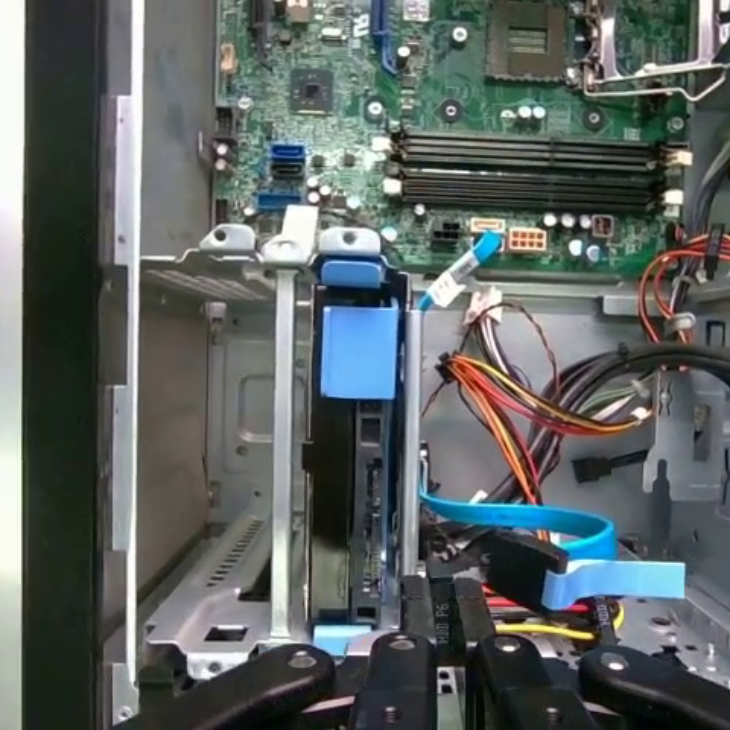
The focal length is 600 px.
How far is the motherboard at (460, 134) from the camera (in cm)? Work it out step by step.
Actual size ≈ 24.2 cm
Edges: (216, 131), (683, 138)
Size in pixels = √((683 - 216)² + (138 - 131)²) = 467 px
Depth = focal length · actual size / size in pixels = 600 · 24.2 / 467 = 31.1 cm
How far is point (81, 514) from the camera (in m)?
0.155
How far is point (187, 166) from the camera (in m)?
0.271
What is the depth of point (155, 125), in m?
0.235
